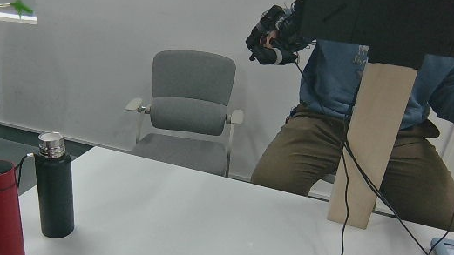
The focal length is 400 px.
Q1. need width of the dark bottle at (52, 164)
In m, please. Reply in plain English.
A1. The estimated width of the dark bottle at (52, 164) is 0.067 m.

